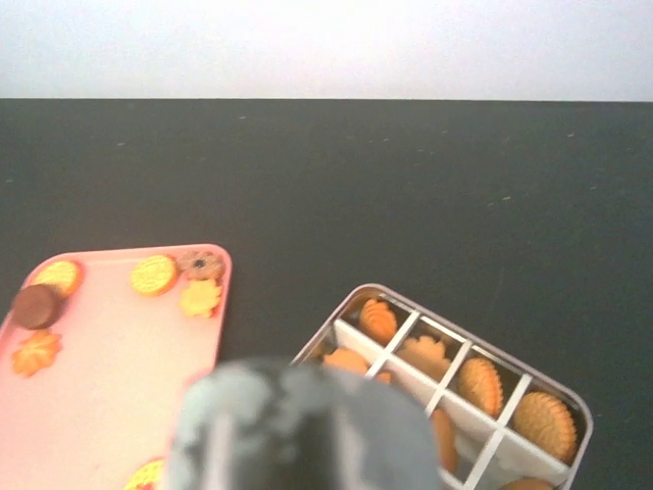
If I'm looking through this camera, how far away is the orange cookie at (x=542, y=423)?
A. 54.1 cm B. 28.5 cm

B

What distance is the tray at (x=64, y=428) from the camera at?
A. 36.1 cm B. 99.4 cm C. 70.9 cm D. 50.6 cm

A

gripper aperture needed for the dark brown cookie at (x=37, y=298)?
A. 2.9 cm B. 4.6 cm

B

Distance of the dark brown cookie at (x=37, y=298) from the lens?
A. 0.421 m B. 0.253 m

A

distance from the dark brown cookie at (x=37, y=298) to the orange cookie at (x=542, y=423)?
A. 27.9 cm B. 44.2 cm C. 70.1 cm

B

